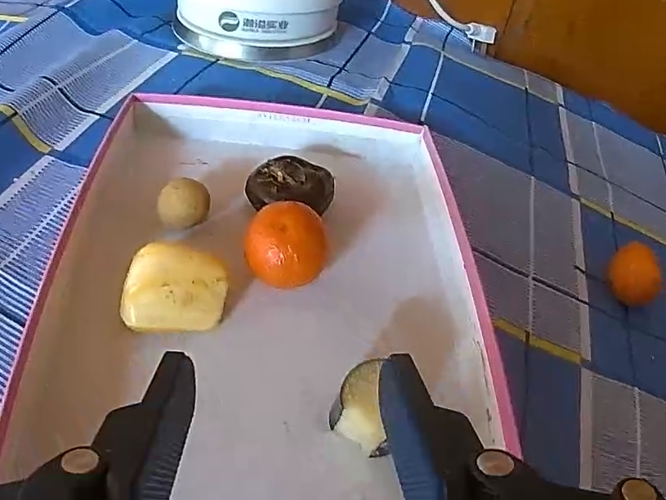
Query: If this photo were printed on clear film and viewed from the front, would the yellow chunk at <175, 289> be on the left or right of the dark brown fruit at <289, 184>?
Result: Left.
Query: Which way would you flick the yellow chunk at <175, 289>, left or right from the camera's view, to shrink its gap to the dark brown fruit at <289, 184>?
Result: Right.
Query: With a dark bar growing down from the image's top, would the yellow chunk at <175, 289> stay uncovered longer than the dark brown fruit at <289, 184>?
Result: Yes.
